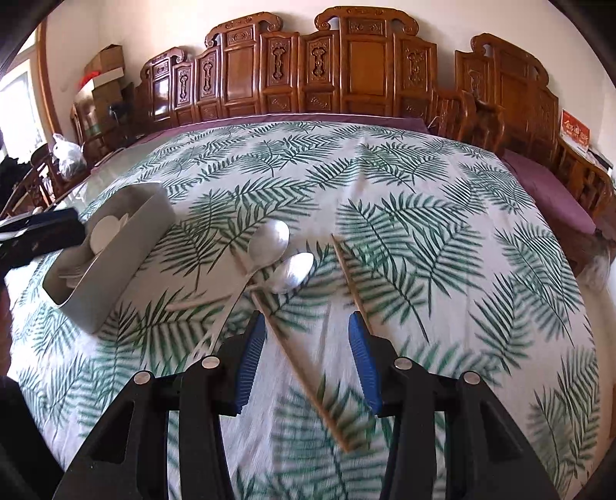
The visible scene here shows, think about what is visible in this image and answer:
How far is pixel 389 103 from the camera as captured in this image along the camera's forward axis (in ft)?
3.005

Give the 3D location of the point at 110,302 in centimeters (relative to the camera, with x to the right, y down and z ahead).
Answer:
(-21.1, 4.6, 18.7)

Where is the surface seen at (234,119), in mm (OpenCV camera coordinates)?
(-387, -753, 1075)

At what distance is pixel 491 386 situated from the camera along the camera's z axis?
0.121 m

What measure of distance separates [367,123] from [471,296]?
0.910 meters

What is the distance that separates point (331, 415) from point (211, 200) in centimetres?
29.4

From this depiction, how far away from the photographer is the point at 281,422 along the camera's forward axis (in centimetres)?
12.7

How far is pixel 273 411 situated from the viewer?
0.132 m

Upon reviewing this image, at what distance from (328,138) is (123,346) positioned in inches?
19.07

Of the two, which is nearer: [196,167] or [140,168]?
[196,167]

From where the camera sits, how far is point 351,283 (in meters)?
0.197

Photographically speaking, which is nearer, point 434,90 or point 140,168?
point 140,168

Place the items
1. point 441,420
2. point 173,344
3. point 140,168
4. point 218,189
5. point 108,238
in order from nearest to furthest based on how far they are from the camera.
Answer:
point 441,420 → point 173,344 → point 108,238 → point 218,189 → point 140,168

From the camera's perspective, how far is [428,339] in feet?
0.518

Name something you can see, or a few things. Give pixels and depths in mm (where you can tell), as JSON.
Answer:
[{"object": "metal tray", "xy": [127, 246], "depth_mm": 208}, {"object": "table", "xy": [424, 192], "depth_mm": 289}, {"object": "bag", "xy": [69, 158]}]

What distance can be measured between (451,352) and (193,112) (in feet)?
5.618

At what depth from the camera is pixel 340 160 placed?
0.364 metres

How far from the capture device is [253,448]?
11.4 centimetres
